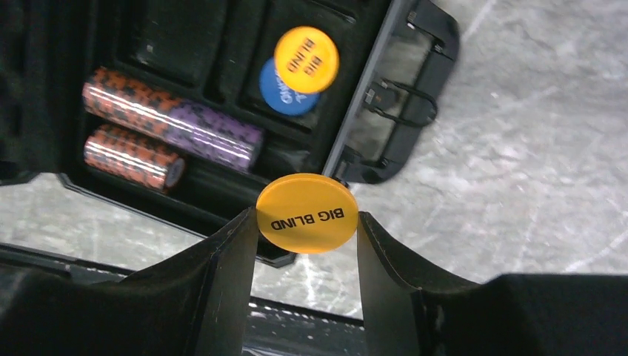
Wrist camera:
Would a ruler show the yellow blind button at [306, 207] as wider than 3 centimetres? yes
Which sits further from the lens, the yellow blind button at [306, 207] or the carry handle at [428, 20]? That would be the carry handle.
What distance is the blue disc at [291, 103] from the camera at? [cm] I'd estimate 26.2 centimetres.
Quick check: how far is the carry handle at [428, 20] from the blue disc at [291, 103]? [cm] That's roughly 11.6 centimetres.
